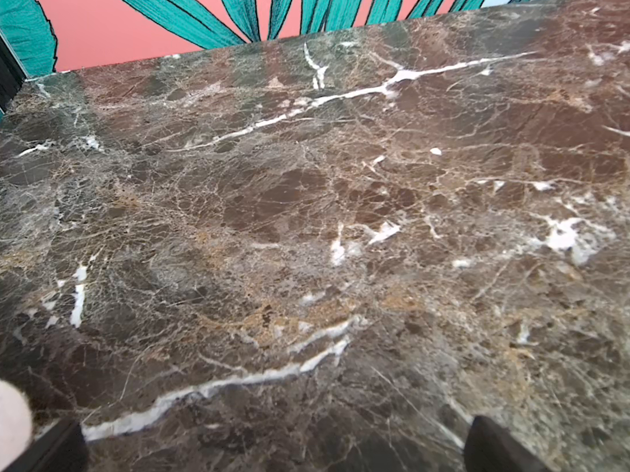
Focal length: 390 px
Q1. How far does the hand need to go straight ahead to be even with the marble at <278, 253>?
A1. 128 mm

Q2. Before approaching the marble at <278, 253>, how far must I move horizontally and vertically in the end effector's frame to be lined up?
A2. 8 mm right, then 29 mm down

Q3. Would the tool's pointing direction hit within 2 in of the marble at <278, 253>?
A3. yes

